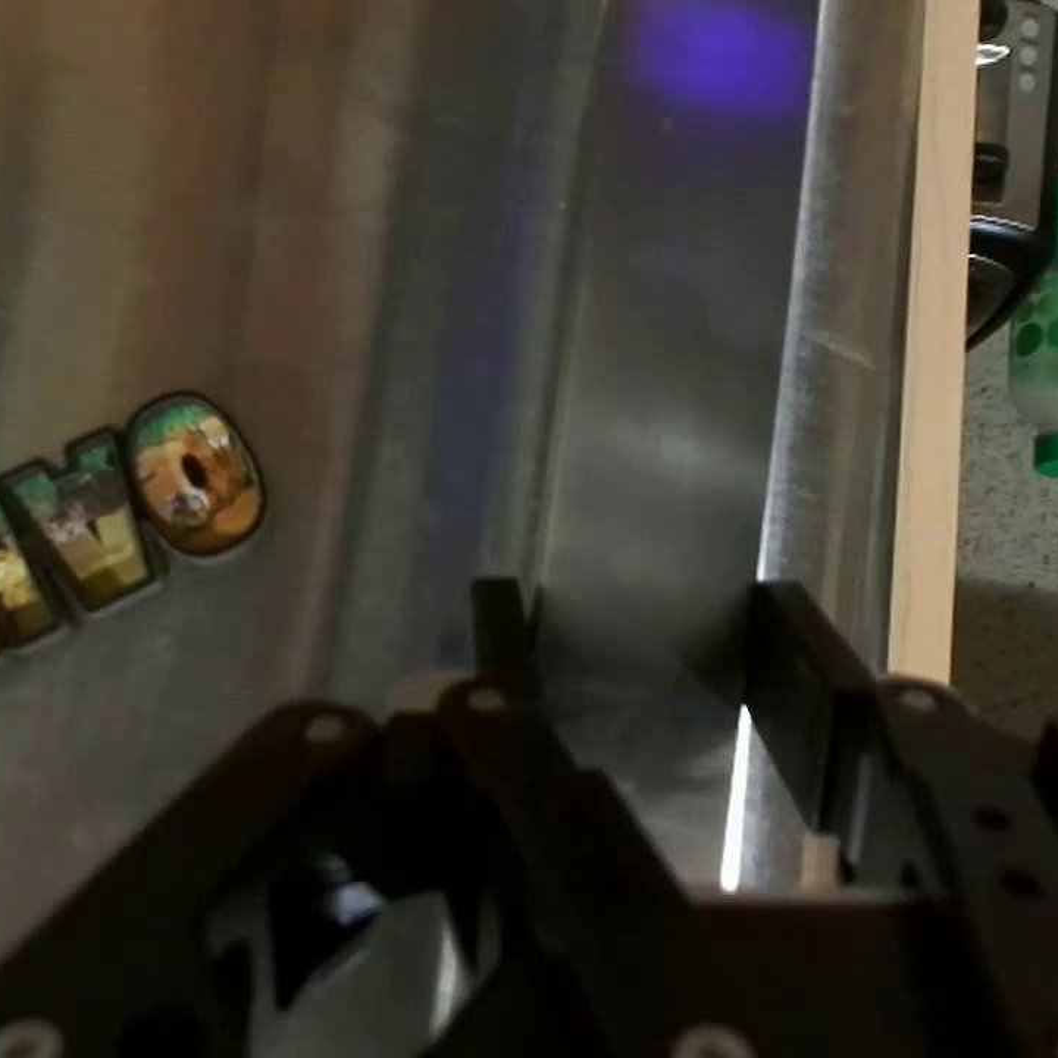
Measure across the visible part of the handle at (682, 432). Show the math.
Physical span ≈ 3.7 cm
Edge pixels: (549, 418), (772, 443)
Span in the image = √((772 - 549)² + (443 - 418)²) = 224 px
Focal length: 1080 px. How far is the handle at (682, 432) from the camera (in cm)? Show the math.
Distance = focal length · physical span / span in the image = 1080 · 3.7 / 224 = 17.8 cm
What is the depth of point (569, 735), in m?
0.164
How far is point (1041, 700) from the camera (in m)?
1.018
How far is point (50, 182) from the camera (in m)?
0.226
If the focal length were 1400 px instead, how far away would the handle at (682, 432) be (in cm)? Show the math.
Distance = focal length · physical span / span in the image = 1400 · 3.7 / 224 = 23.1 cm
